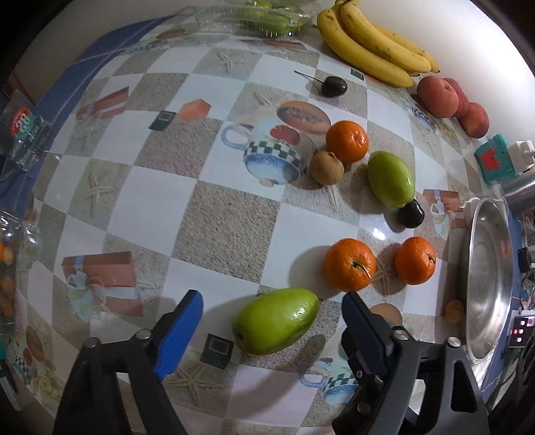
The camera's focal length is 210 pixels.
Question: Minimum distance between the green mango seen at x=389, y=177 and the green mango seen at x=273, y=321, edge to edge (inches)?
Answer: Around 4 in

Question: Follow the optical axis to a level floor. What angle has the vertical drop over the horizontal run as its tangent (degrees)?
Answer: Around 74°

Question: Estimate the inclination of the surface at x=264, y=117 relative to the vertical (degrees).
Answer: Around 90°

